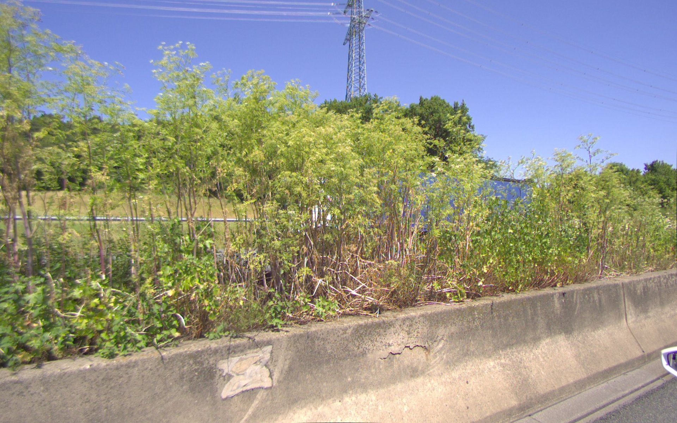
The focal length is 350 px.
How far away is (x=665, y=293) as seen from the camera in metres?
4.56

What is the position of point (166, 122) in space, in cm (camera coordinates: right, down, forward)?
(-103, -52, 205)

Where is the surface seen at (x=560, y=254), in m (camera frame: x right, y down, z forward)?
(2.30, 0.41, 3.63)

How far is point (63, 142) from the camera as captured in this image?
1.72 metres

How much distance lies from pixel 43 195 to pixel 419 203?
246cm

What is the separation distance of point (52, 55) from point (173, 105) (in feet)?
2.03

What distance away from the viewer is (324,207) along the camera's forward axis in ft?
8.21

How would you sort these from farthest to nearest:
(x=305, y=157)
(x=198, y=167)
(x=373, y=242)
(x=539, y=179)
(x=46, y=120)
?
(x=539, y=179), (x=373, y=242), (x=198, y=167), (x=305, y=157), (x=46, y=120)

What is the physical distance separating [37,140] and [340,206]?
1838 mm

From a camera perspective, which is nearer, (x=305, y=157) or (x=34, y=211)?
(x=34, y=211)

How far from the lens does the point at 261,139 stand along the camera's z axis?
242cm

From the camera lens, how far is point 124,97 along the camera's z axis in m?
2.11

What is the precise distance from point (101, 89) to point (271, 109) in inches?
47.7

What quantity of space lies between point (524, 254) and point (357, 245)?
1.69 metres

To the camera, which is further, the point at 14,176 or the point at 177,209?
the point at 177,209

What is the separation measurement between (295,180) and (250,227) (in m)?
0.42

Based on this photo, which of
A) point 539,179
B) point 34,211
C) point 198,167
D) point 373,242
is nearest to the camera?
point 34,211

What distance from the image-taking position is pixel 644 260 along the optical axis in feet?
16.9

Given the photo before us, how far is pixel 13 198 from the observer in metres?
1.84

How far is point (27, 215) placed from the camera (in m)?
1.76

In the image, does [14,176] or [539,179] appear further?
[539,179]

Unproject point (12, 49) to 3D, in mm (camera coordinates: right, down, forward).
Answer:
(-1671, -806, 1765)

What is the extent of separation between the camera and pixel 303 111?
9.94ft
